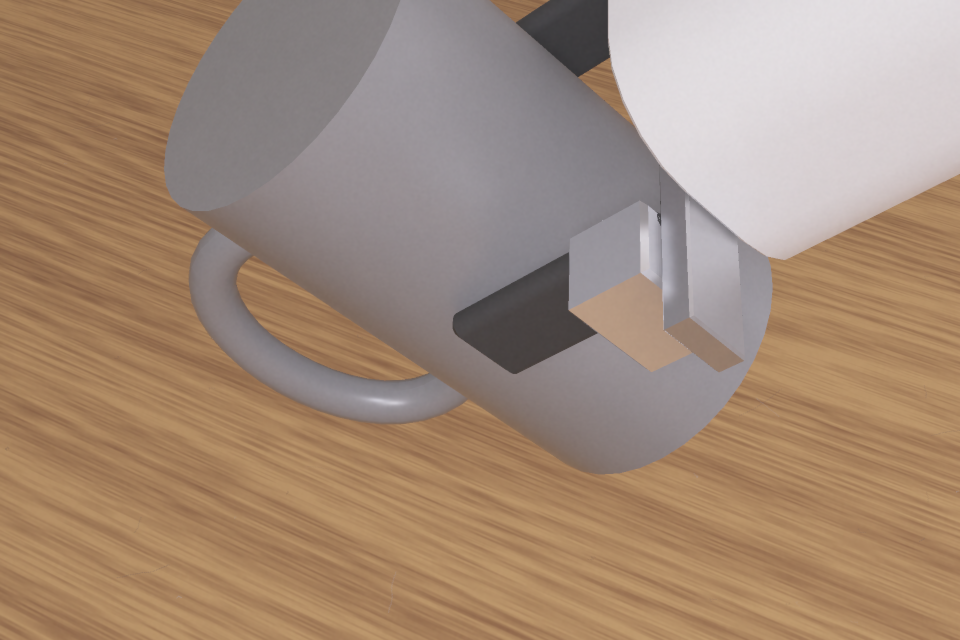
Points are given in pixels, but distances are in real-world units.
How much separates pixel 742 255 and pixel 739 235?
0.182 feet

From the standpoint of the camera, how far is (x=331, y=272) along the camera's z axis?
30.0 centimetres

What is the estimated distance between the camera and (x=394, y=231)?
0.956 ft

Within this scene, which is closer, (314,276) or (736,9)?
(736,9)

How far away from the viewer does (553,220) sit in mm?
303

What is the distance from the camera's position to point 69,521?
737 mm

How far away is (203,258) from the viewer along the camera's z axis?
0.336 m

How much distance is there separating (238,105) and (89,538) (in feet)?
1.516

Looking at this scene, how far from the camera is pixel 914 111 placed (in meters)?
0.259

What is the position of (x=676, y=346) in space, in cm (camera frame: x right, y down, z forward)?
(3.3, 0.5, 28.4)

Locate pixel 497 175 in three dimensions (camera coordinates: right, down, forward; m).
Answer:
(0.003, -0.026, 0.294)

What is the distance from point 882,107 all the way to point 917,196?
0.707m

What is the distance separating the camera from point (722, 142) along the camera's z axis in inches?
10.54

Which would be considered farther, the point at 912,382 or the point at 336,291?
the point at 912,382

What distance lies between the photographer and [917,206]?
3.059 feet

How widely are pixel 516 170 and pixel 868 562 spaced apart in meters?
0.469

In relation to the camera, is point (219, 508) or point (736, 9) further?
point (219, 508)

